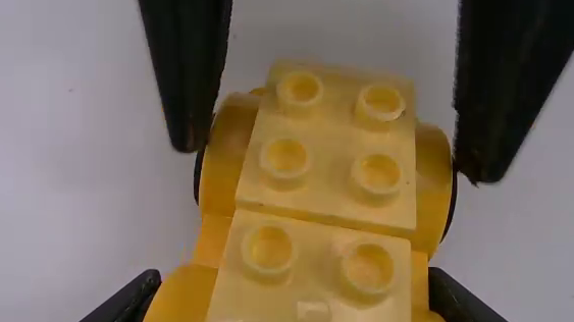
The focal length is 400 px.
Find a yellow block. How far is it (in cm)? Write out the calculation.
Position in the image: (310, 312)
Opposite edges: (212, 299), (410, 301)
Apparent size = sqrt((410 - 212)^2 + (301 - 299)^2) = 198 px
Physical size: about 3.1 cm
Depth = focal length * physical size / apparent size = 400 * 3.1 / 198 = 6.3 cm
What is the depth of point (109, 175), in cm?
12.1
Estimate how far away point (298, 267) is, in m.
0.064
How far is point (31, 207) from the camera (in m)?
0.114
